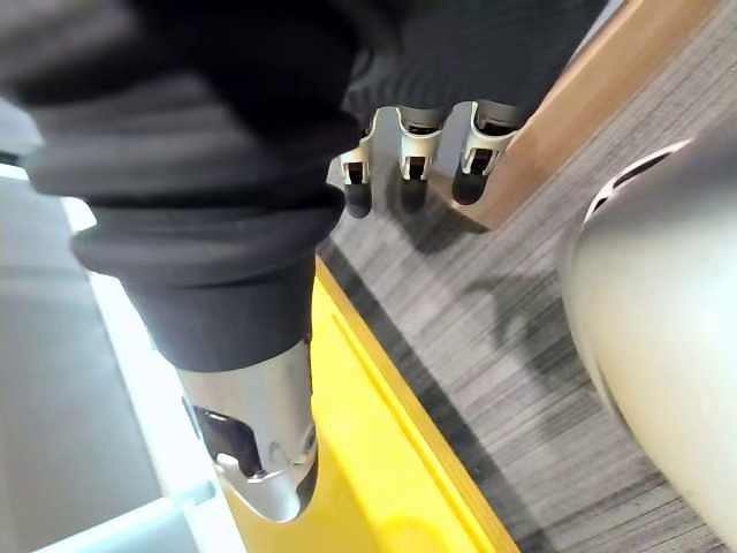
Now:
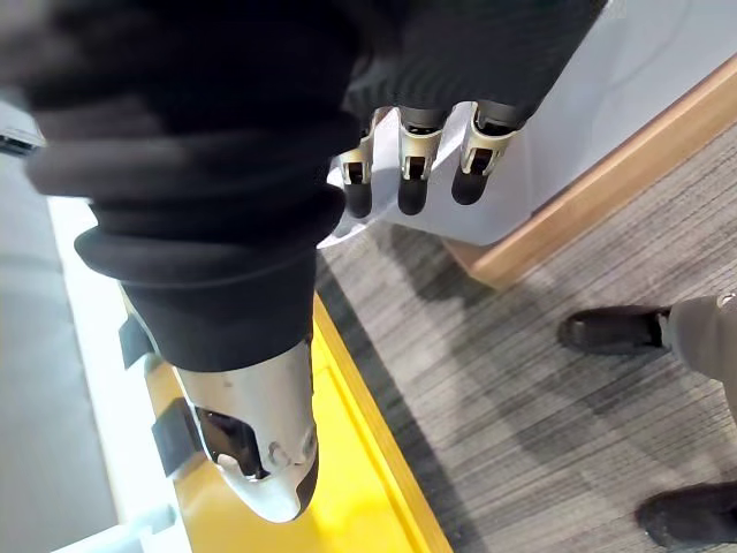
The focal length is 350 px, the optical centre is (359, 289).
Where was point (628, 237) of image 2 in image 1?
[612, 157]
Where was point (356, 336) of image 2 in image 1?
[363, 299]
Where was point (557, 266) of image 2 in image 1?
[548, 197]
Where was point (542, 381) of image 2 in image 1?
[544, 312]
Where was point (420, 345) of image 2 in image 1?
[424, 296]
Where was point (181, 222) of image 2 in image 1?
on the gripper
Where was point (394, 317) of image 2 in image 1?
[396, 274]
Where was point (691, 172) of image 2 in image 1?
[668, 83]
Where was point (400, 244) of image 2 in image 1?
[394, 205]
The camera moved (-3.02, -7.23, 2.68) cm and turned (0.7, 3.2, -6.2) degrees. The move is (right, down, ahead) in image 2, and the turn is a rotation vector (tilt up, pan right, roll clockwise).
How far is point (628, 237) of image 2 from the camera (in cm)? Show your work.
In image 1: (612, 157)
Lens distortion: small
With the camera's turn undone = (612, 157) rotated by (-0.7, -3.2, 6.2) degrees = (594, 193)
Shift in y = 193 - 237 = -44 px
Pixels from centre = 193 - 289 = -96 px
Depth = (focal length * move down - pixels from centre * move ahead) / shift = (350 * (-7.23) - (-96) * 2.68) / (-44) = (-2530.5 - (-257.28)) / (-44) = -2273.22 / (-44) = 51.7 cm
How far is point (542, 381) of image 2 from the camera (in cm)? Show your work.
In image 1: (544, 312)
Lens distortion: small
With the camera's turn undone = (544, 312) rotated by (-0.7, -3.2, 6.2) degrees = (516, 334)
Shift in y = 334 - 381 = -47 px
Pixels from centre = 334 - 289 = 45 px
Depth = (focal length * move down - pixels from centre * move ahead) / shift = (350 * (-7.23) - 45 * 2.68) / (-47) = (-2530.5 - 120.6) / (-47) = -2651.1 / (-47) = 56.4 cm
